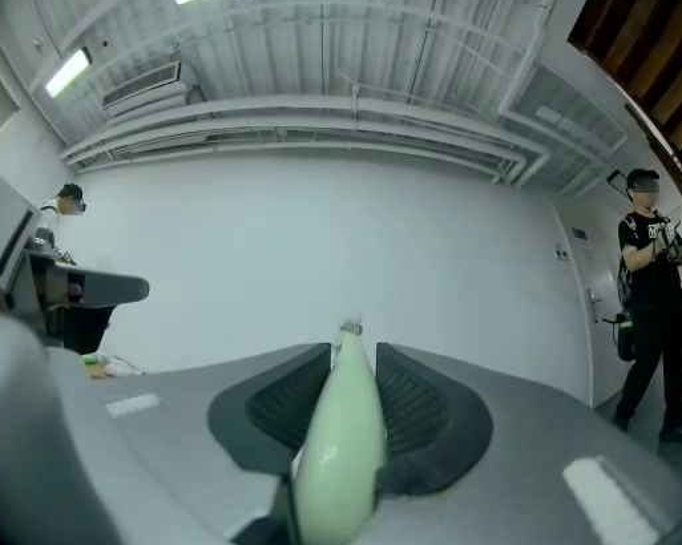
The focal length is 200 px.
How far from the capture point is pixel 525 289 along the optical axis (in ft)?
3.76

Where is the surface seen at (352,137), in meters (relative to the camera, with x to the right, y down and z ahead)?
(0.086, -1.084, 1.384)

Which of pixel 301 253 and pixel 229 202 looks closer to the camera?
pixel 301 253

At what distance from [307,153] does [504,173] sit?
72.36 inches

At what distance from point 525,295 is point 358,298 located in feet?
4.06

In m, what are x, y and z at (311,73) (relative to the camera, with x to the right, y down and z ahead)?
(-0.255, -1.505, 1.085)

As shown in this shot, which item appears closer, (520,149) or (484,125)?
(484,125)

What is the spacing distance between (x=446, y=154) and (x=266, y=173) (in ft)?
4.93

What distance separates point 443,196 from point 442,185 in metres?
0.12

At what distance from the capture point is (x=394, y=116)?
1206 millimetres

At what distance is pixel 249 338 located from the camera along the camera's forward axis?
1.06m

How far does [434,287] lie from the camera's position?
1157mm

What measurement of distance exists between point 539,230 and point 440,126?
1325 millimetres

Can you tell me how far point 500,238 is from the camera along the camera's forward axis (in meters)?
1.28

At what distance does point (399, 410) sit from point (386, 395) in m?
0.01

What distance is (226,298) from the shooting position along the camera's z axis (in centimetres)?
112.6

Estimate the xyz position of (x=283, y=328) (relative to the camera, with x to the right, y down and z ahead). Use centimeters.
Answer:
(-31.3, 31.3, 107.8)

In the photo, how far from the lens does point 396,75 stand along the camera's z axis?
1.02 m

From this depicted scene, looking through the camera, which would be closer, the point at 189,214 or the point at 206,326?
the point at 206,326

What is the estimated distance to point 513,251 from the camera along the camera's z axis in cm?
124.3

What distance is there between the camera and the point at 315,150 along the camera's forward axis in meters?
1.55
